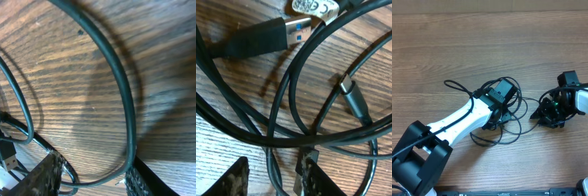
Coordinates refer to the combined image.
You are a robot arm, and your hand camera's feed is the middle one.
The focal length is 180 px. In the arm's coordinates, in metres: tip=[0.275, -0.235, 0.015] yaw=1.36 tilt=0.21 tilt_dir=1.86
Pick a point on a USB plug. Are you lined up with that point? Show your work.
USB plug: at (265, 34)
Going straight down, the gripper lands at: (270, 145)
Gap right in the image ≈ -0.003 m
Gap up in the image ≈ 0.065 m
Image right, in the arm's axes = (cos(yaw), sin(yaw)) = (cos(1.36), sin(1.36)) = (0.209, 0.978)
Image up, in the arm's axes = (-sin(yaw), cos(yaw)) = (-0.978, 0.209)
Move = gap right × image right + gap up × image up = -0.003 × (0.209, 0.978) + 0.065 × (-0.978, 0.209) = (-0.064, 0.011) m
Goal = tip + move = (0.275, -0.235) + (-0.064, 0.011) = (0.211, -0.224) m
Distance to move = √((-0.064)² + 0.011²) = 0.065 m
Lined up (within 0.02 m)? 0.065 ≥ 0.02, so no
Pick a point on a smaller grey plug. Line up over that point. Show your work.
Smaller grey plug: at (353, 99)
Going straight down, the gripper lands at: (270, 145)
Gap right in the image ≈ 0.047 m
Gap up in the image ≈ 0.030 m
Image right, in the arm's axes = (cos(yaw), sin(yaw)) = (cos(1.36), sin(1.36)) = (0.209, 0.978)
Image up, in the arm's axes = (-sin(yaw), cos(yaw)) = (-0.978, 0.209)
Move = gap right × image right + gap up × image up = 0.047 × (0.209, 0.978) + 0.030 × (-0.978, 0.209) = (-0.020, 0.052) m
Goal = tip + move = (0.275, -0.235) + (-0.020, 0.052) = (0.255, -0.183) m
Distance to move = √((-0.020)² + 0.052²) = 0.056 m
Lined up to begin with (within 0.02 m)? 0.056 ≥ 0.02, so no
